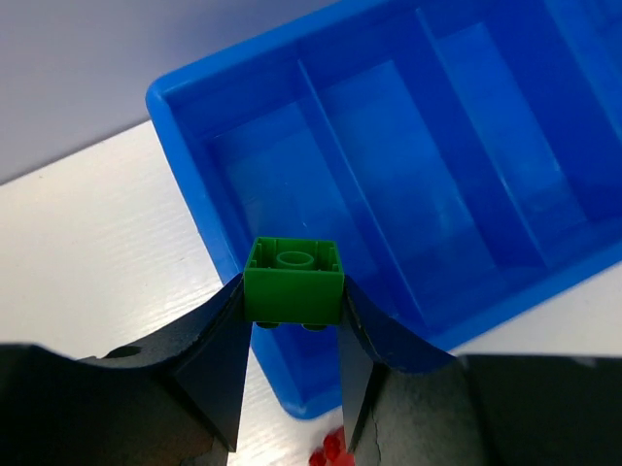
### the green lego brick seen at column 293, row 282 further from lens than the blue tray seen at column 190, row 146
No

### In three-dimensional space, how far apart are the green lego brick seen at column 293, row 282 and the blue tray seen at column 190, row 146 in cm?
13.2 centimetres

### Determine whether point column 297, row 351 is located at a distance greater than 10 centimetres from the camera.
Yes

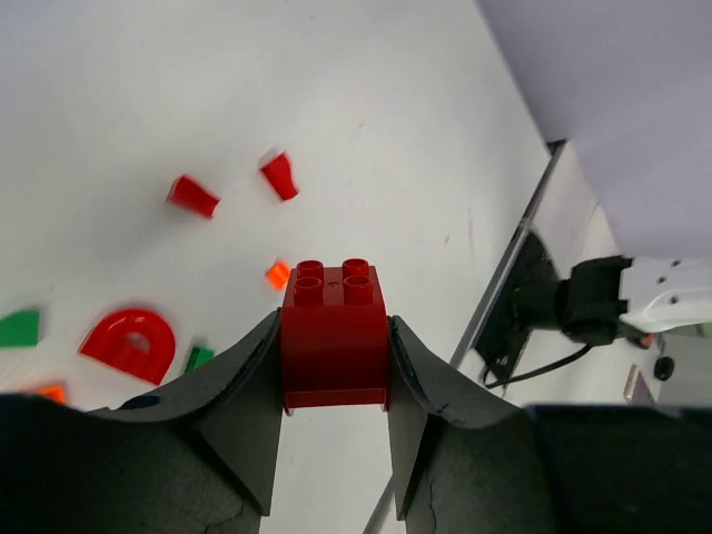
### the red four-stud brick seen at column 335, row 332 further from lens than point column 334, row 120
No

### In three-dimensional space, how far apart are the red four-stud brick seen at column 335, row 332 and point column 402, row 403 in cm?
3.7 centimetres

### Determine whether point column 58, row 106 is located at a distance greater than 10 centimetres from the camera.
Yes

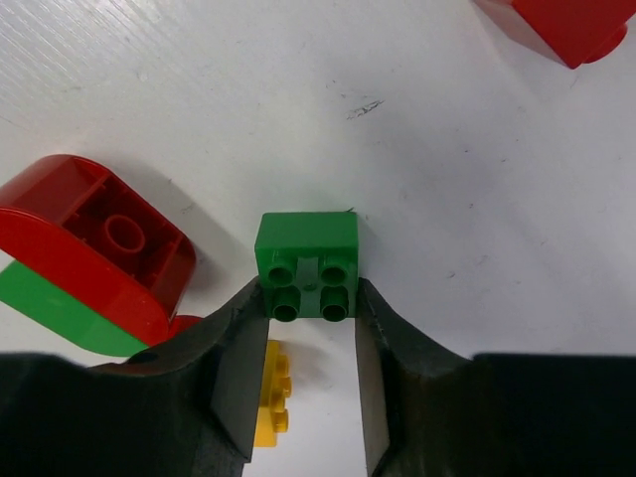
### point column 281, row 138 further from lens than point column 195, row 326
Yes

### In three-dimensional space, how far apart are the yellow plate seen at column 273, row 393 and the green two-by-two lego seen at column 306, row 260 in cm?
6.6 centimetres

### Determine whether the yellow plate seen at column 273, row 393 is located at a distance greater than 40 centimetres from the camera.
No

